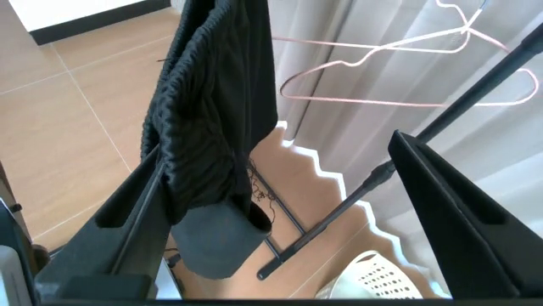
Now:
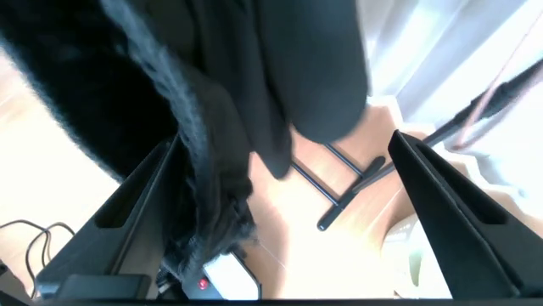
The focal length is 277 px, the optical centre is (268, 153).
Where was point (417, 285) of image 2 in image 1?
out of view
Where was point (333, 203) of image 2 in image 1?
[275, 255]
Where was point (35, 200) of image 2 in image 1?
out of view
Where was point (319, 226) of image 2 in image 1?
[258, 274]
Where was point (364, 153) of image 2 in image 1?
[308, 218]
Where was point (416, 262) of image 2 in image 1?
out of view
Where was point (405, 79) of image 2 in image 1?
[351, 161]
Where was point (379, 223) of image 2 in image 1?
[312, 282]
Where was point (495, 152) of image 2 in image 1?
[412, 235]
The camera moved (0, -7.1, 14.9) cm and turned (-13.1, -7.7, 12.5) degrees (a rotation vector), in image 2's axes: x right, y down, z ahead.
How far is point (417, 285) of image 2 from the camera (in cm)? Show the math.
In image 1: out of view, so can't triangulate
Depth ~ 85.7 cm
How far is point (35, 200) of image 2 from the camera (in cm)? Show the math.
In image 1: out of view, so can't triangulate
Depth ~ 114.3 cm
